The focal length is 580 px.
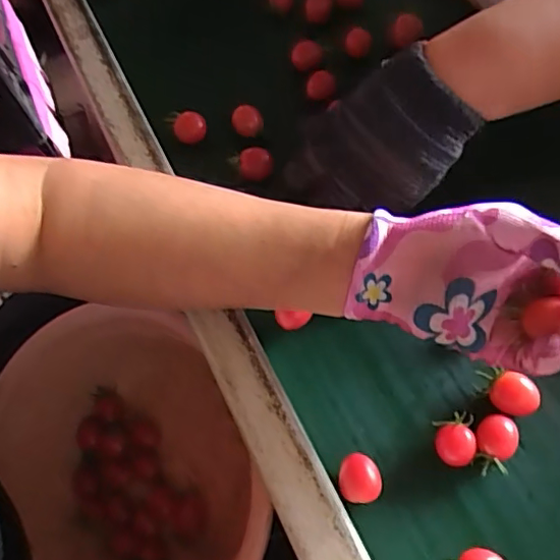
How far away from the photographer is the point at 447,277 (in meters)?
0.298

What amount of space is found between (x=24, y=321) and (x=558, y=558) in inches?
19.34

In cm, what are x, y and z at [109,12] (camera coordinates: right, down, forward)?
(-18.3, -28.7, 62.8)

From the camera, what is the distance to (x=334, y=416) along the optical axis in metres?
0.393

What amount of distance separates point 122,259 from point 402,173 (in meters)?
0.188

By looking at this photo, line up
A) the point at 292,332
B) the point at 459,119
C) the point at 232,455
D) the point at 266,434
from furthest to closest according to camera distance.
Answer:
the point at 232,455 → the point at 292,332 → the point at 459,119 → the point at 266,434

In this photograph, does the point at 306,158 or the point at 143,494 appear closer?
the point at 306,158

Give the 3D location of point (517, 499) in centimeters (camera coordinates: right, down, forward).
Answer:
(14.5, 13.4, 35.6)

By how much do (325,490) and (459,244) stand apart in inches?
5.92

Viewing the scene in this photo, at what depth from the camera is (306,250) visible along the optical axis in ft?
1.073

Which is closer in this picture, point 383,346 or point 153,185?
point 153,185

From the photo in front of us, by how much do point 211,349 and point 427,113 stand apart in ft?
0.671

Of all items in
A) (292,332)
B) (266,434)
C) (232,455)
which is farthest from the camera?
(232,455)

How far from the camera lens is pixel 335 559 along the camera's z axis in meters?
0.303

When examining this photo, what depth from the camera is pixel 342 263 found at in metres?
0.322

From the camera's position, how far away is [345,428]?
1.276ft

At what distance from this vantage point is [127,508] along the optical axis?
1.774 feet

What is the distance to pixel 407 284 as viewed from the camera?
308 mm

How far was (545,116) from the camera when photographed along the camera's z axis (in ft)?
1.359

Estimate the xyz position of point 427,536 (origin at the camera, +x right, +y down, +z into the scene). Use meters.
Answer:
(0.089, 0.156, 0.355)

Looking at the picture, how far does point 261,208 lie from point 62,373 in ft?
0.950

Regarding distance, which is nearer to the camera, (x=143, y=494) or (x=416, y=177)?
(x=416, y=177)

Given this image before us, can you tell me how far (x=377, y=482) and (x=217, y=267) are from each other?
162 mm
